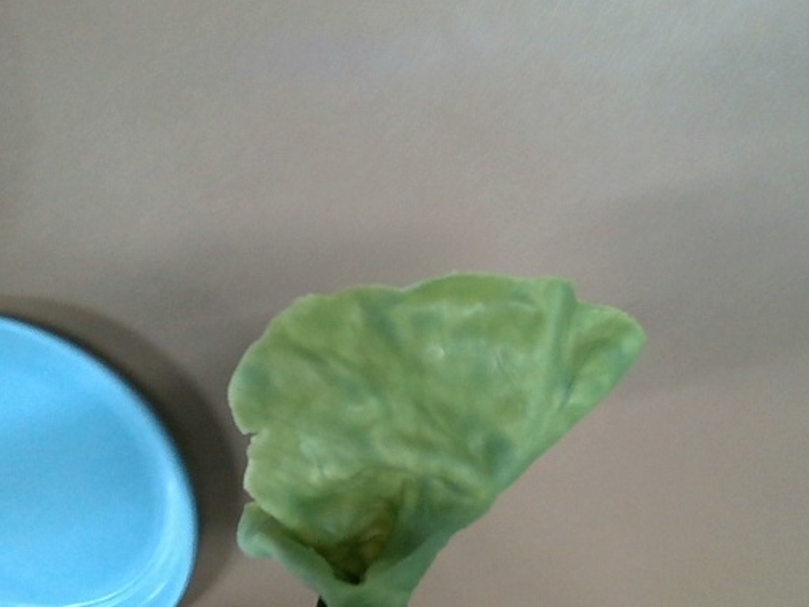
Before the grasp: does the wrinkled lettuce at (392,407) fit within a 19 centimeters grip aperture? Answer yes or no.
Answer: Yes
